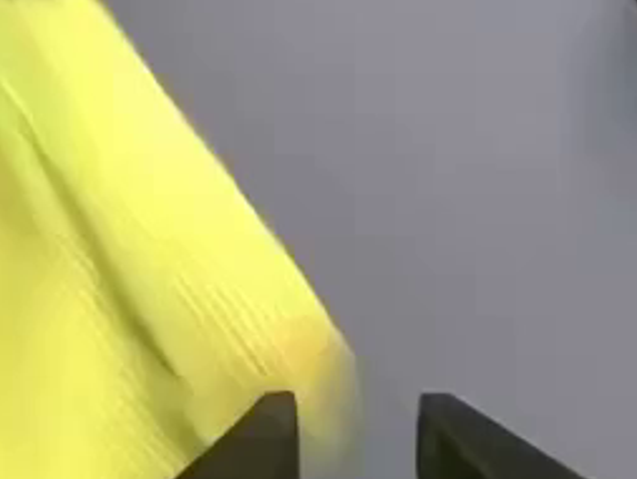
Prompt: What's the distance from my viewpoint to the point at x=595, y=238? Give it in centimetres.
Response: 25.2 centimeters.

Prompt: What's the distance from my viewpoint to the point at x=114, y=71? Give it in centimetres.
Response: 19.6 centimeters.

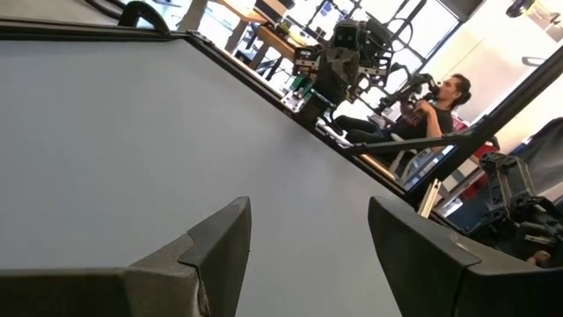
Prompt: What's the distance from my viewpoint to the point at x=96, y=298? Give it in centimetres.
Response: 3.6 centimeters.

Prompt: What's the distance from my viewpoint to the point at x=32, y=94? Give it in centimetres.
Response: 28.7 centimeters.

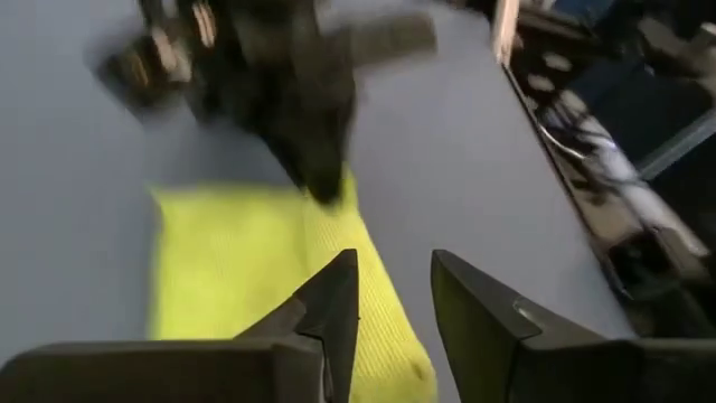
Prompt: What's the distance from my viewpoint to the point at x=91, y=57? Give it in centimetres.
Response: 25.7 centimeters.

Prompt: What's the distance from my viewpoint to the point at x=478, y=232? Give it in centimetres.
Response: 28.5 centimeters.

